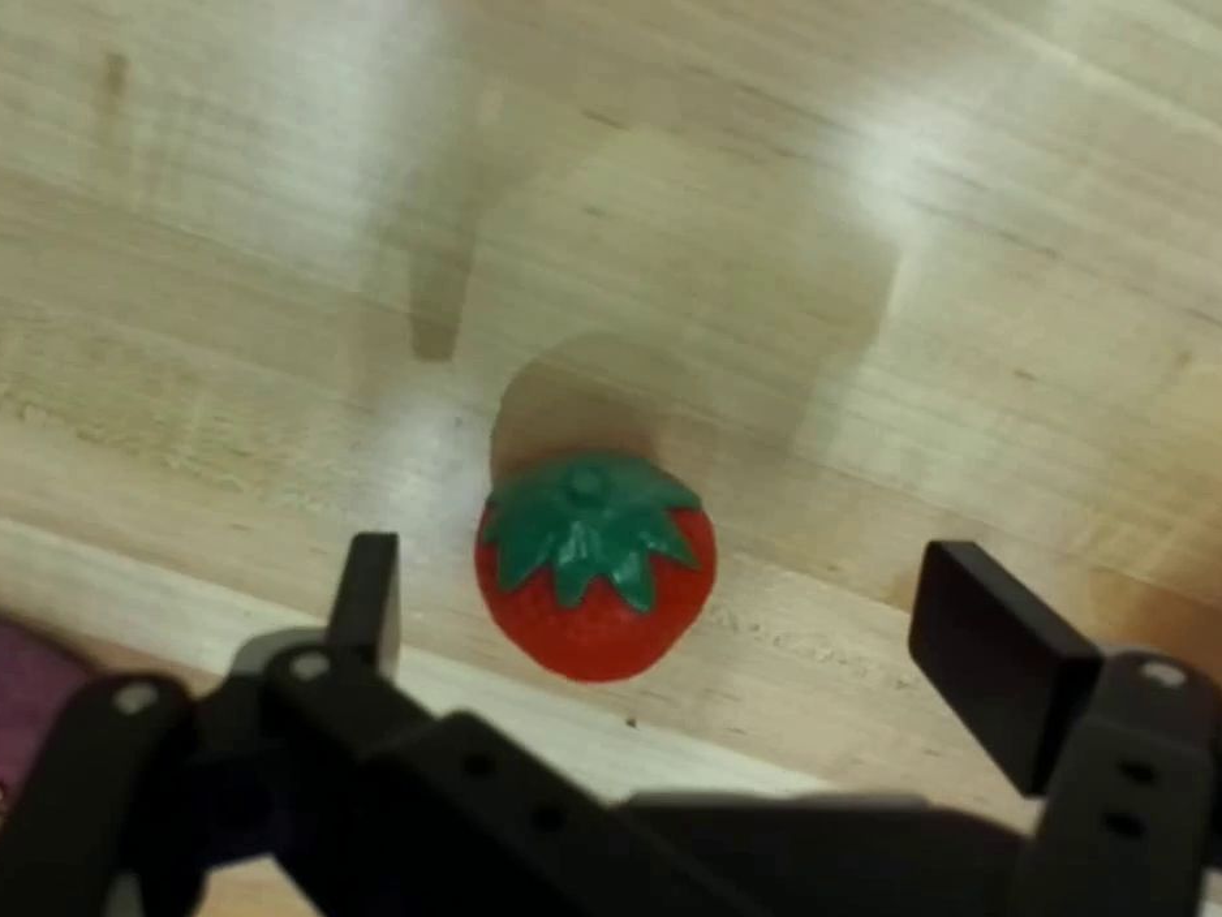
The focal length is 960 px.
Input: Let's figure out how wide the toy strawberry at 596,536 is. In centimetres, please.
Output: 4.2
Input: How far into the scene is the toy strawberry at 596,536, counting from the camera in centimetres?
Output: 16.2
